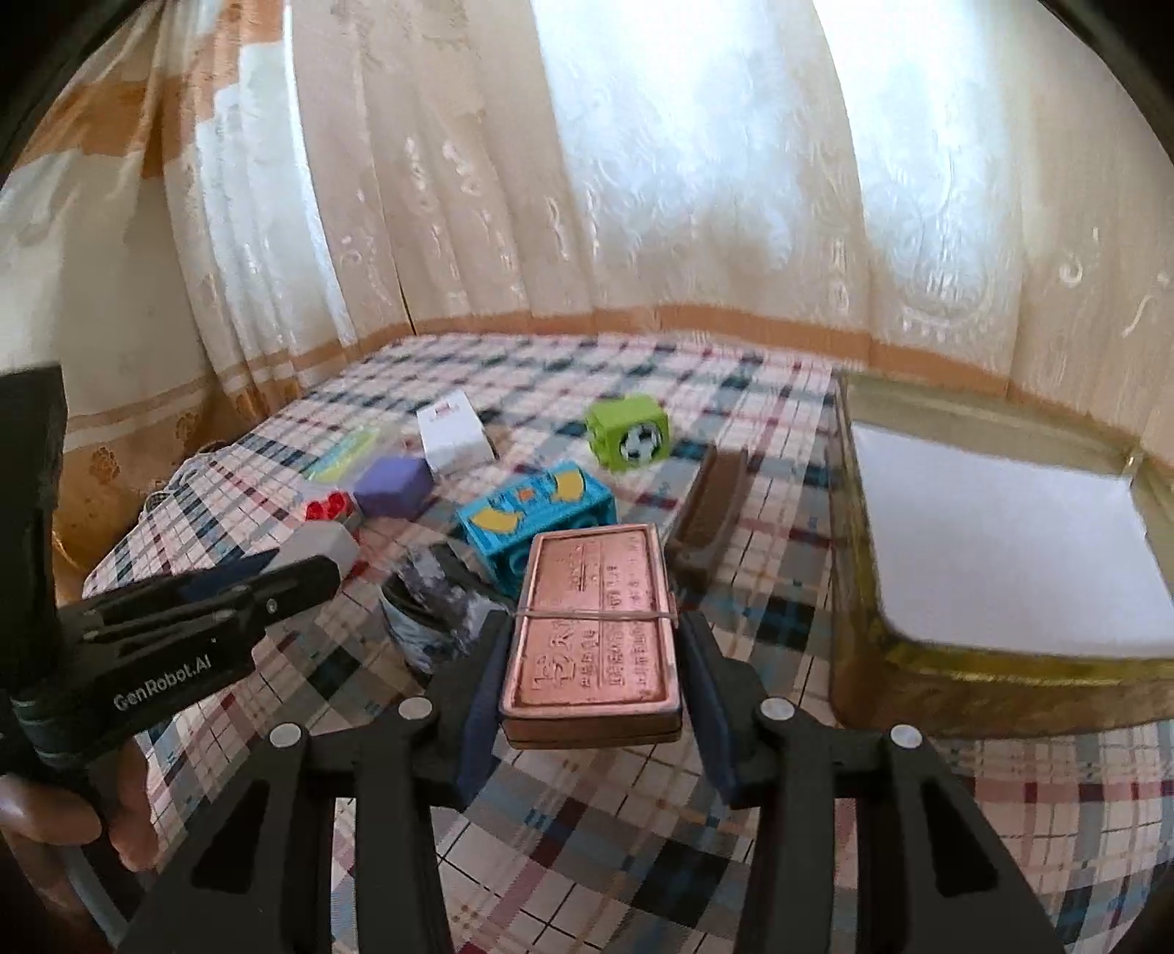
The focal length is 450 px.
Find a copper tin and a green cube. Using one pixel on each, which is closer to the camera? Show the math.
Copper tin: at (585, 684), depth ≈ 9.6 cm
Green cube: at (629, 428), depth ≈ 25.2 cm
Compare the depths: 9.6 < 25.2
Closer: copper tin
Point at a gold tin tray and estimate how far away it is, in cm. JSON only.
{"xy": [890, 677], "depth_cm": 10.4}
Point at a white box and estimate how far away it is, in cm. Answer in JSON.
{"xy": [454, 439], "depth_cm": 27.2}
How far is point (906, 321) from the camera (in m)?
0.301
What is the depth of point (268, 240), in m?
0.526
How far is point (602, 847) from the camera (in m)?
0.109
